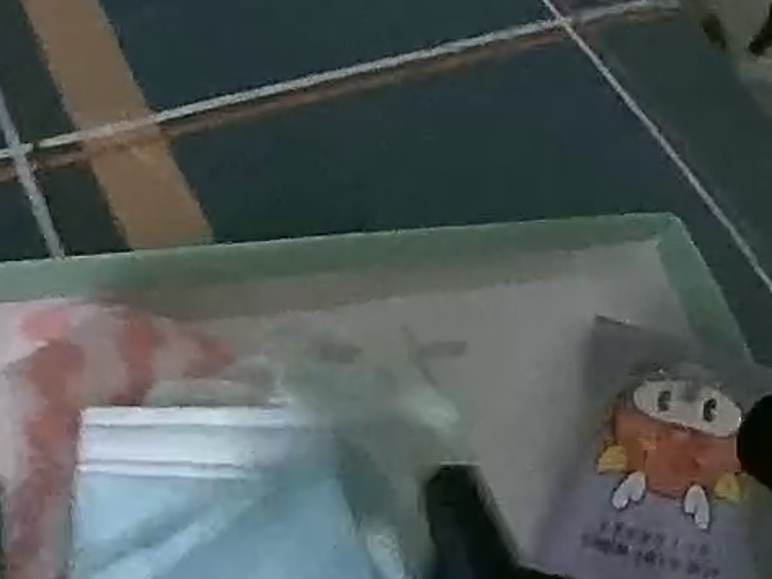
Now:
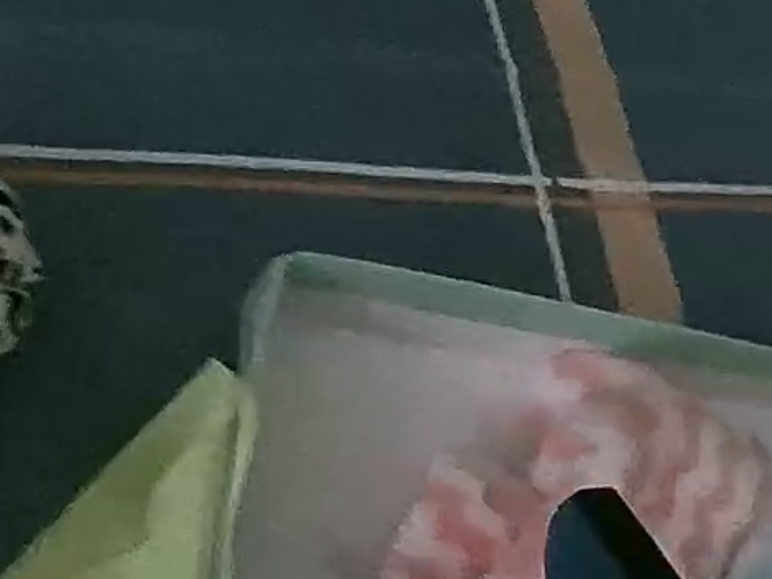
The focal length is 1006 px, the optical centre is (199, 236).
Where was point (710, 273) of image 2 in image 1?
[244, 182]
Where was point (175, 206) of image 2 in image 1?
out of view
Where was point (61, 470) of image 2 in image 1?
out of view
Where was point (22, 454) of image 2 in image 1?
out of view
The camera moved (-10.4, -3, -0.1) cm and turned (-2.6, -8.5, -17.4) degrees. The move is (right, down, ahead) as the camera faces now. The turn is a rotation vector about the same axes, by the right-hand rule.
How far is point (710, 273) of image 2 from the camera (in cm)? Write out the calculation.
In image 1: (244, 182)
Lens distortion: too large to triangulate
Depth by eye: about 30.5 cm
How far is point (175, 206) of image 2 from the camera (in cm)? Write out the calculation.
In image 1: out of view, so can't triangulate
Depth by eye: about 26.0 cm
